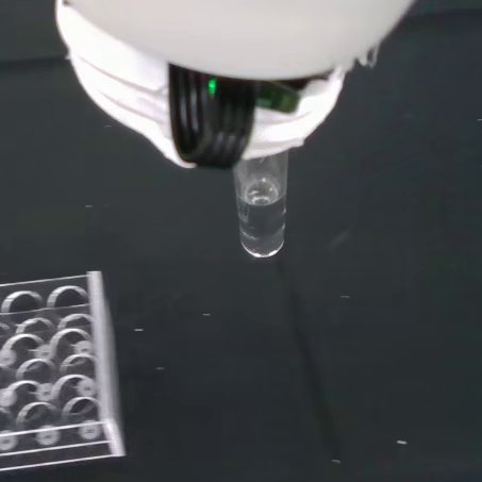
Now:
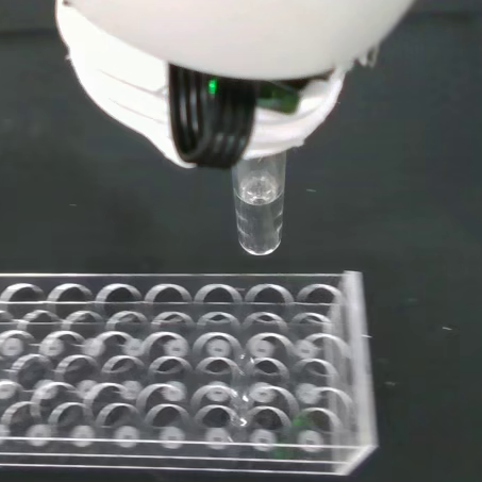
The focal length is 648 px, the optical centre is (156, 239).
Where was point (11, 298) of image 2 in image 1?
out of view
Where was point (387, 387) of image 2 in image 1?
[154, 372]
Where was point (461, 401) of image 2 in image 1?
[216, 376]
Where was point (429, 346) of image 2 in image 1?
[189, 331]
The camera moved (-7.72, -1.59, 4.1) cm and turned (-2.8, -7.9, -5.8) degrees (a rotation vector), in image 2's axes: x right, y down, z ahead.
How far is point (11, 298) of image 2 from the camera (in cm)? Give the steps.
Match in image 1: out of view, so can't triangulate
Depth ~ 38.1 cm
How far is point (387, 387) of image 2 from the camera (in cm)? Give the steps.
Match in image 1: (154, 372)
Lens distortion: small
Corrected for the turn = (154, 372) rotated by (2.8, 7.9, 5.8) degrees = (231, 344)
Shift in x = 231 - 387 = -156 px
Pixels from centre = 231 - 156 = 75 px
Depth = (focal length * move right - pixels from centre * move ahead) / shift = (648 * (-7.72) - 75 * 4.1) / (-156) = (-5002.56 - 307.5) / (-156) = -5310.06 / (-156) = 34.0 cm
